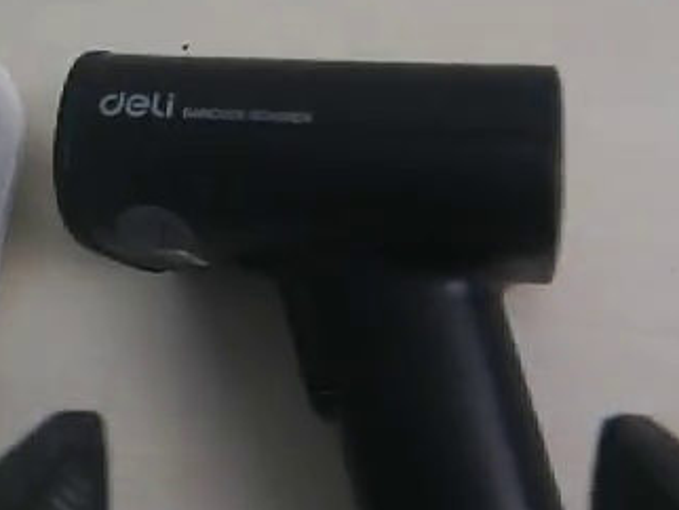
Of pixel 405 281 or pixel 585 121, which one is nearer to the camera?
pixel 405 281

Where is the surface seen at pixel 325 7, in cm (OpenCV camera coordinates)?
(-0.4, -6.6, 27.3)

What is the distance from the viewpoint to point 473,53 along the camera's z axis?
0.260 m

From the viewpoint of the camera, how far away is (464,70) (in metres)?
0.195

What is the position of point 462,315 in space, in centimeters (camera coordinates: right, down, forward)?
(2.3, 1.1, 19.5)

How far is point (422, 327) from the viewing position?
0.196 meters

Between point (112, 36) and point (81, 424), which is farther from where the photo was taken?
point (112, 36)

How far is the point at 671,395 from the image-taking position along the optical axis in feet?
0.744

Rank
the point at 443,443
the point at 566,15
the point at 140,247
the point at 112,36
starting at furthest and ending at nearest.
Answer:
the point at 112,36, the point at 566,15, the point at 140,247, the point at 443,443

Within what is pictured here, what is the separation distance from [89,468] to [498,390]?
9.7 centimetres

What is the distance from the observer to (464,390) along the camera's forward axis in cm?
19.0

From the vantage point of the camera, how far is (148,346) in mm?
255

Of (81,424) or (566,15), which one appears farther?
(566,15)

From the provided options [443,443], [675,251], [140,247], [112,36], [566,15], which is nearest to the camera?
[443,443]

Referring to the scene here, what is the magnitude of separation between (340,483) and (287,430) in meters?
0.017

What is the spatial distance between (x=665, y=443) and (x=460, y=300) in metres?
0.088

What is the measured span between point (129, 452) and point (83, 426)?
141 mm

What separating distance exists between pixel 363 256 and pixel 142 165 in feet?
0.150

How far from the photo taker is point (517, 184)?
0.603ft

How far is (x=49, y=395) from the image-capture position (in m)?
0.257

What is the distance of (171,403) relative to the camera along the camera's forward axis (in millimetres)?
250

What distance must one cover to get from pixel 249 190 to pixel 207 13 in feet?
0.334

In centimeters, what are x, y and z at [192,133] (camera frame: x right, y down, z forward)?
(-2.8, -2.3, 19.5)
